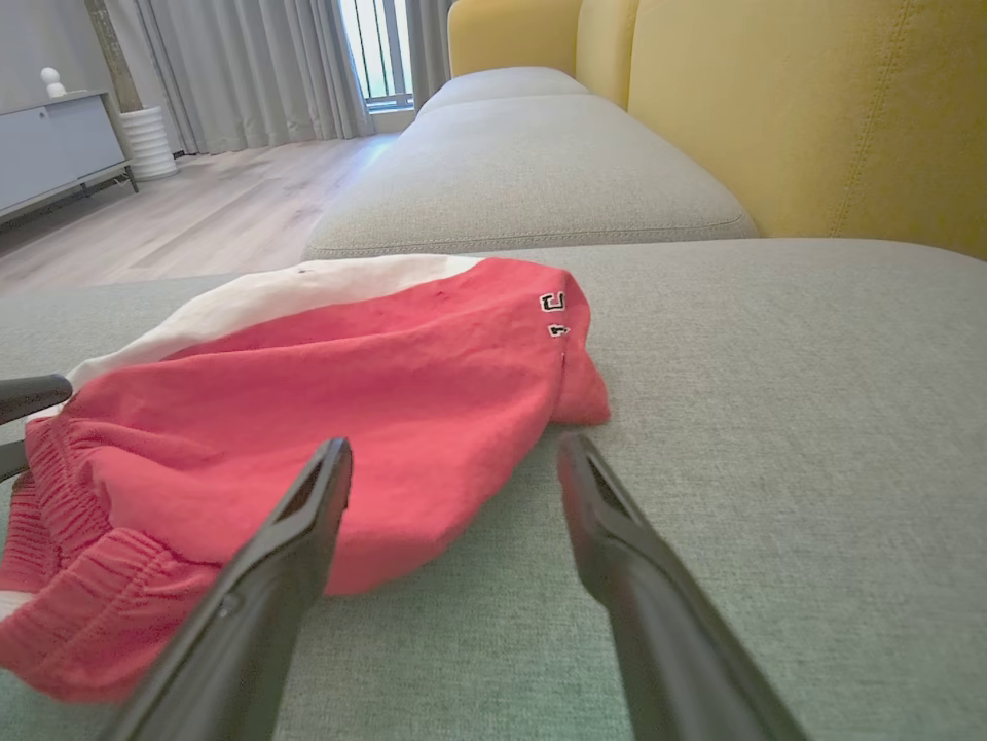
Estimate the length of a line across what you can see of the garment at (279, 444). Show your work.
Real size: about 23.7 cm
Edge pixels: (1, 565), (590, 310)
Size in the image = sqrt((590 - 1)^2 + (565 - 310)^2) = 642 px
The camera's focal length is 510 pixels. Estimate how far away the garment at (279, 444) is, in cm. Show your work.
Distance from the camera = focal length * real size / size in the image = 510 * 23.7 / 642 = 18.8 cm
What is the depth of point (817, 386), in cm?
22.8
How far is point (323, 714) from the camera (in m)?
0.145
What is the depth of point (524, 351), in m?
0.195
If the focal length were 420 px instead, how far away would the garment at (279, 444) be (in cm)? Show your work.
Distance from the camera = focal length * real size / size in the image = 420 * 23.7 / 642 = 15.5 cm
